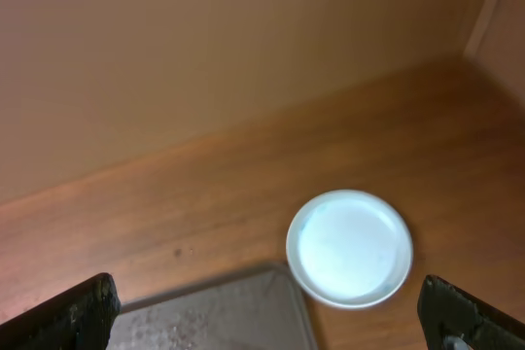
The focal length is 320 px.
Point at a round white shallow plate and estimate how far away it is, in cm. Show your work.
Location: (349, 244)
Endpoints: (287, 249), (411, 249)
Apparent size = 411 - 287 = 124 px
Physical size ≈ 18.7 cm
Distance = focal length * physical size / apparent size = 320 * 18.7 / 124 = 48.3 cm
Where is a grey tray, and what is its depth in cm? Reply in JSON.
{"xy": [238, 311], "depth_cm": 48.5}
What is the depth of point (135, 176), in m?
0.681
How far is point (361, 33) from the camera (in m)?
0.601
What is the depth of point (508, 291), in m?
0.433
